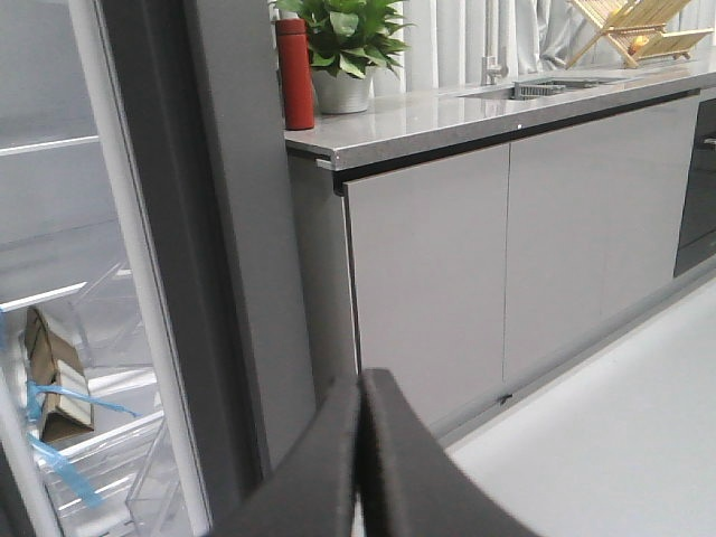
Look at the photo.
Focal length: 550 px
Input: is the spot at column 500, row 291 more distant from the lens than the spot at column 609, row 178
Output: No.
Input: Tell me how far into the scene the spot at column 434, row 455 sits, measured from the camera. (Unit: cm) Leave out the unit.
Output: 8
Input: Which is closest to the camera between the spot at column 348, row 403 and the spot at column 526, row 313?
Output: spot at column 348, row 403
